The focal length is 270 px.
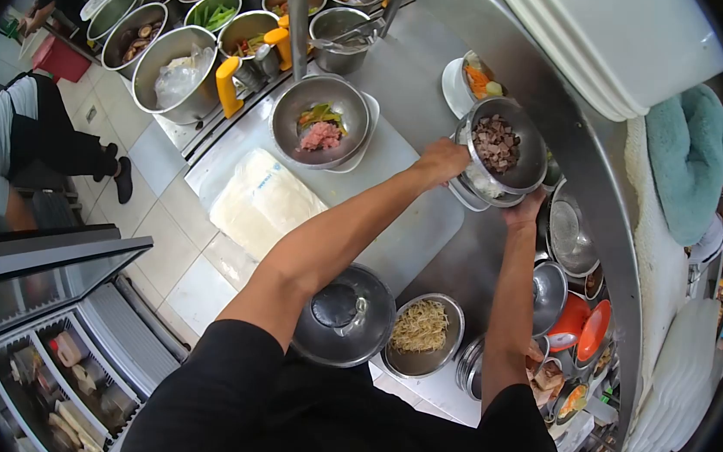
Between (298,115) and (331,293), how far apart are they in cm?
31.1

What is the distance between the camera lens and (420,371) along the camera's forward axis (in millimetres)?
443

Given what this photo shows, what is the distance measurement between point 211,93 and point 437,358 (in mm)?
664

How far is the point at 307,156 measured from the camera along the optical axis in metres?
0.428

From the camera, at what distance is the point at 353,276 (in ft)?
1.444

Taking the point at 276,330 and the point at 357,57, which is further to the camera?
the point at 357,57

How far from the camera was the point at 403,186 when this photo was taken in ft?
1.075

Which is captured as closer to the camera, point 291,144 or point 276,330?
point 276,330

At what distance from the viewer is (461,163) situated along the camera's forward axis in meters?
0.351

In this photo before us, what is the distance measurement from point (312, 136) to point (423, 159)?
0.590ft

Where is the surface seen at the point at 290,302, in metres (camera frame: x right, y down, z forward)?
(-0.070, 0.076, 0.250)

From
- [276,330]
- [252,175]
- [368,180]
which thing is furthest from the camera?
[368,180]

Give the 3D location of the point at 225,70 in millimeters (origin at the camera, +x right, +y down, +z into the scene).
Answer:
(-201, -232, 308)

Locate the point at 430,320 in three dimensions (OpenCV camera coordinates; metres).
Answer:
(0.131, 0.177, 0.467)

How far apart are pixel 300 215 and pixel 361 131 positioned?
0.547 feet

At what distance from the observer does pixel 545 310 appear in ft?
1.641

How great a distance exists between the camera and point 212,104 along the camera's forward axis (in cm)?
41.3

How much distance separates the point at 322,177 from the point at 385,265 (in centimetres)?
18.6

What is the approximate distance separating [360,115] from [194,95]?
0.287 meters

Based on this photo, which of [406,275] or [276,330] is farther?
[406,275]

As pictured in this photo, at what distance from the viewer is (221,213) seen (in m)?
0.401

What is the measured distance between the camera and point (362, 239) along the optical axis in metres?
0.314

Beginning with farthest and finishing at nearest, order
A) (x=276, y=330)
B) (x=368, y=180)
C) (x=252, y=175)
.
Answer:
1. (x=368, y=180)
2. (x=252, y=175)
3. (x=276, y=330)
